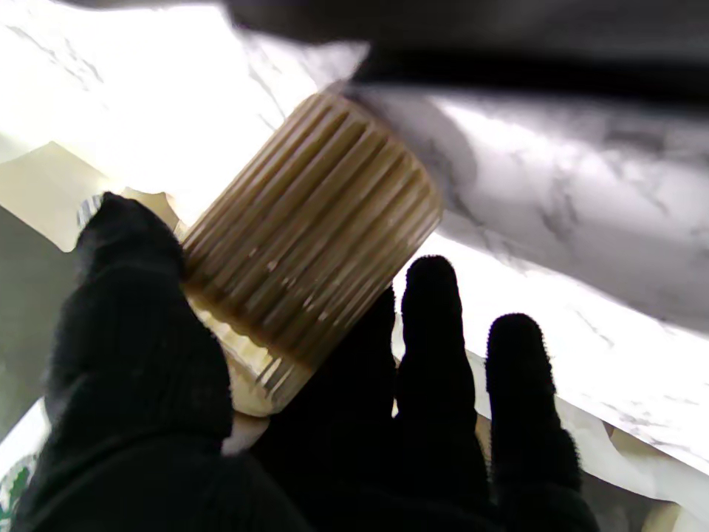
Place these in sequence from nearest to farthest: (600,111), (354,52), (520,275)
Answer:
(600,111), (354,52), (520,275)

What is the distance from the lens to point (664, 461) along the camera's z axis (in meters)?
0.525

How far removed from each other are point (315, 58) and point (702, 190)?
0.295 feet

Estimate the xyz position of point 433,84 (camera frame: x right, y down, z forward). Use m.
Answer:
(0.017, -0.040, 0.092)

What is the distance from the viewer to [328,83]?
0.366 ft

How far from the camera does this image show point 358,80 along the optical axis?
4.06 inches

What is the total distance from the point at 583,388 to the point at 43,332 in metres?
0.705

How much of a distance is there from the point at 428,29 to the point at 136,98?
0.184 metres

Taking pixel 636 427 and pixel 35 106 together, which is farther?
pixel 35 106

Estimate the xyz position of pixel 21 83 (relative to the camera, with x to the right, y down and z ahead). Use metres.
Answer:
(-0.270, -0.148, 0.325)

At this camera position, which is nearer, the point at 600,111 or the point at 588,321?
the point at 600,111

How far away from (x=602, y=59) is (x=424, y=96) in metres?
0.039

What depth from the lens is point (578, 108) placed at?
7.8cm

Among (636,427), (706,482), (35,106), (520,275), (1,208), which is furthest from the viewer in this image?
(1,208)

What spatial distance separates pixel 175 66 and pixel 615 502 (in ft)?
2.216

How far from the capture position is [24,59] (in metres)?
0.253

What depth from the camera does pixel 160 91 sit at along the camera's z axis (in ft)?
0.596

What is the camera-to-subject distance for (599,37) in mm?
64

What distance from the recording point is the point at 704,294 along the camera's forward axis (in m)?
0.107

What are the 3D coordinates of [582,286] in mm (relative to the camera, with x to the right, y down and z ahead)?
(78, 7, 140)

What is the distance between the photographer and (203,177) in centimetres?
28.4

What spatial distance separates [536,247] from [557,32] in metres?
0.077
